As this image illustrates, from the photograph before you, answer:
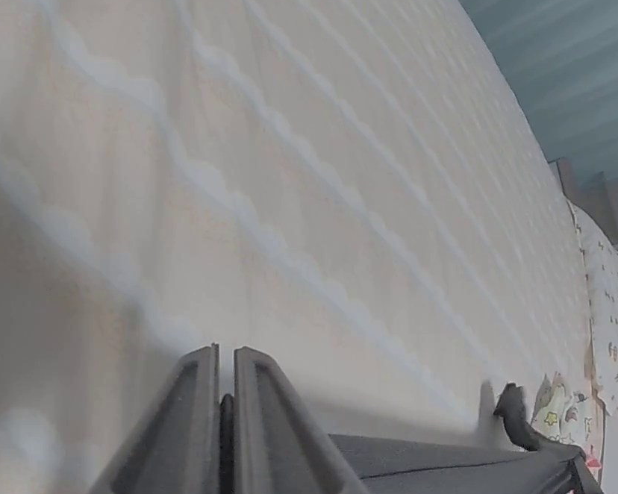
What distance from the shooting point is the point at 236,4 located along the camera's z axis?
24.0 cm

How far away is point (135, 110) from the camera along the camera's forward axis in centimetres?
16.9

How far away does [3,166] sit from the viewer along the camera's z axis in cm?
11.9

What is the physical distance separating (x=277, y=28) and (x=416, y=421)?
336mm

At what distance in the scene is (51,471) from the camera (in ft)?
0.397

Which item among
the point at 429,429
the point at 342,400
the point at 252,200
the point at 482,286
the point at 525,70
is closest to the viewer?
the point at 252,200

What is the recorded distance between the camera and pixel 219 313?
19.2 centimetres

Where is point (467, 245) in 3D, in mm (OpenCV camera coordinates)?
(190, 3, 466)

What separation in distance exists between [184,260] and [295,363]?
91 mm

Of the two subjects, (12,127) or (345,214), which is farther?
(345,214)

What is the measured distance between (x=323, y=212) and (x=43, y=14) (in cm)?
20.7

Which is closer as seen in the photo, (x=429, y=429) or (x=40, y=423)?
(x=40, y=423)

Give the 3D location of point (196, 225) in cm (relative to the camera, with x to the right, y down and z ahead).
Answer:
(-5.6, -1.0, 18.9)

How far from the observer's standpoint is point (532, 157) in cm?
105.0

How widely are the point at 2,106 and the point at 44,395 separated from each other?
11.7 centimetres

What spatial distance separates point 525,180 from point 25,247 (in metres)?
0.978

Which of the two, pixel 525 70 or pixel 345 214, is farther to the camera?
pixel 525 70

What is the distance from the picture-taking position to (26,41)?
0.414ft

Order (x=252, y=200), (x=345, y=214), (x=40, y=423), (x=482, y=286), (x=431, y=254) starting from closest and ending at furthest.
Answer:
(x=40, y=423) < (x=252, y=200) < (x=345, y=214) < (x=431, y=254) < (x=482, y=286)

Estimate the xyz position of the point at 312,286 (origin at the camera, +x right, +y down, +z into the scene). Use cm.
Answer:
(0.2, 2.5, 24.7)

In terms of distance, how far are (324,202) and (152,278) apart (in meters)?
0.139

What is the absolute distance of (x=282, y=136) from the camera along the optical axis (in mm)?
250

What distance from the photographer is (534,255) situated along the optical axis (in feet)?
2.530
